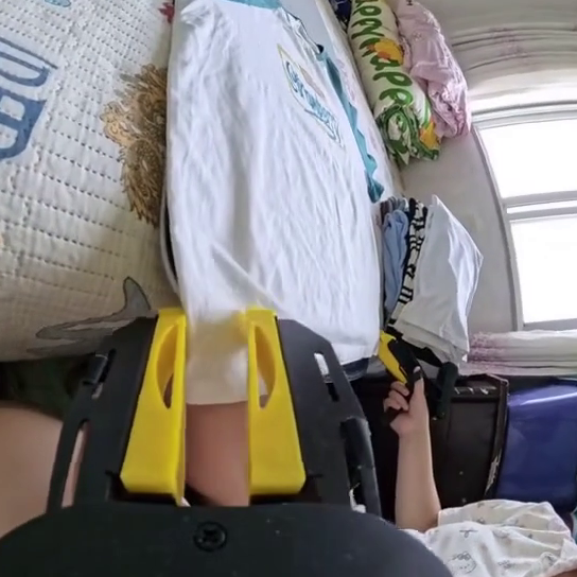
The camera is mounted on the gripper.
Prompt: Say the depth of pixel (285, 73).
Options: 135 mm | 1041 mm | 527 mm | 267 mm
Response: 527 mm

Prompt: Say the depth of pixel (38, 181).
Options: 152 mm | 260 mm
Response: 152 mm

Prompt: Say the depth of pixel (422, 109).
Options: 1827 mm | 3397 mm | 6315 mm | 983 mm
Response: 1827 mm

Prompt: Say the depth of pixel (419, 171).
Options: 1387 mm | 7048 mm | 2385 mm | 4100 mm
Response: 2385 mm

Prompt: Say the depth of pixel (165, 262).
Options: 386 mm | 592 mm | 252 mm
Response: 252 mm

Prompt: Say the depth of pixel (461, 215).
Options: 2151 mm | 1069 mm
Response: 2151 mm

